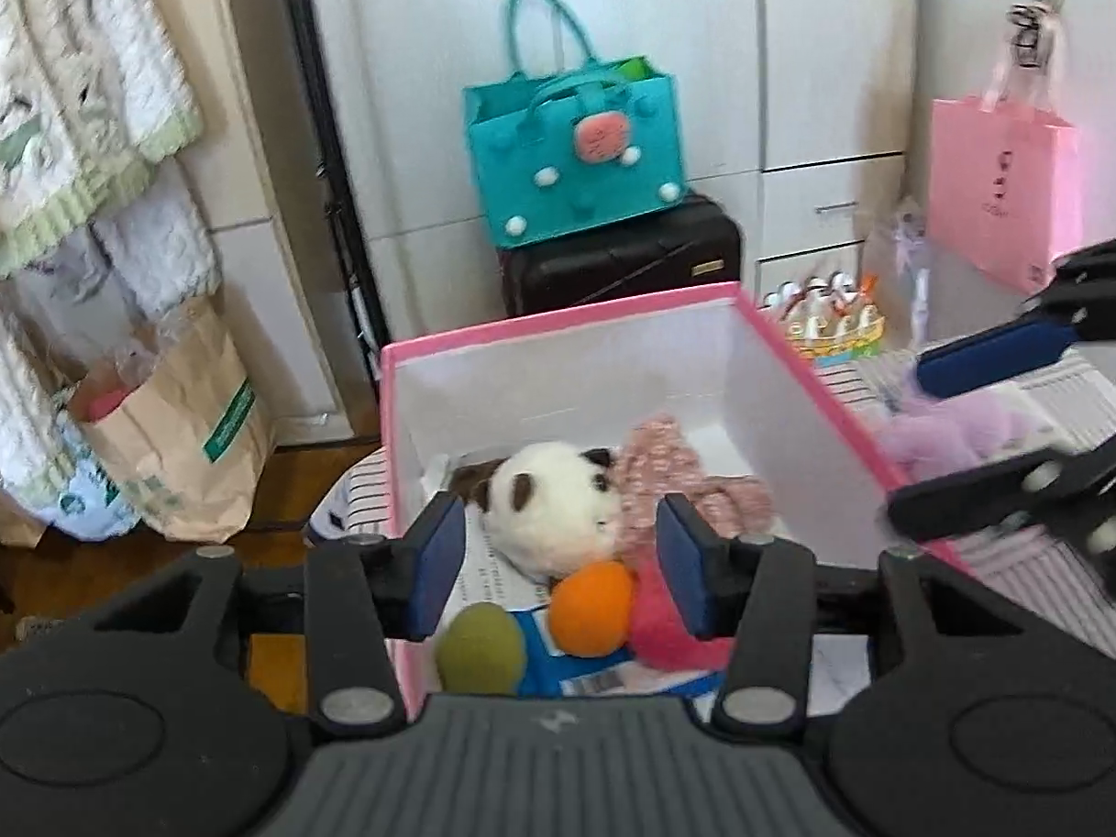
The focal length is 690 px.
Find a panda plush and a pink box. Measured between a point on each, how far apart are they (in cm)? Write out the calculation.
Panda plush: at (552, 501), depth ≈ 31.3 cm
Pink box: at (476, 393), depth ≈ 38.2 cm
Offset in the image plane ≈ 6.3 cm
Depth offset = 38.2 - 31.3 = 6.9 cm
Distance = √(offset in the image plane² + depth offset²) = √(6.3² + 6.9²) = 9.3 cm
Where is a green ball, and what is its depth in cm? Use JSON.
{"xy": [481, 650], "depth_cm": 27.4}
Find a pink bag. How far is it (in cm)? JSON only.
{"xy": [1006, 195], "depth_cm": 85.6}
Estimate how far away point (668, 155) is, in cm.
92.3
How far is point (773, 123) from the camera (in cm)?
111.3
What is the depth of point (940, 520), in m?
0.145
